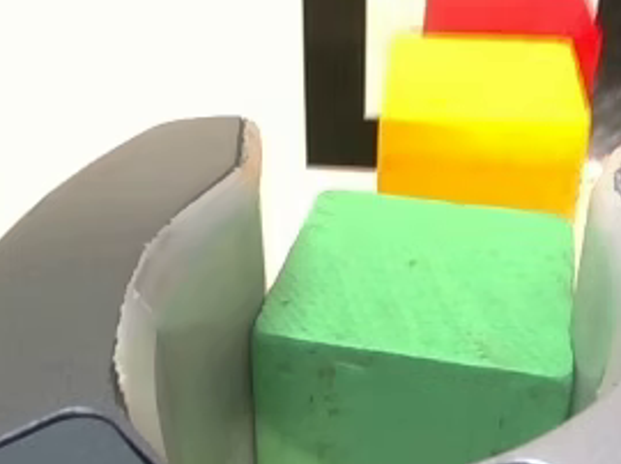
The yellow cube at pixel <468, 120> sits 178 mm from the camera.
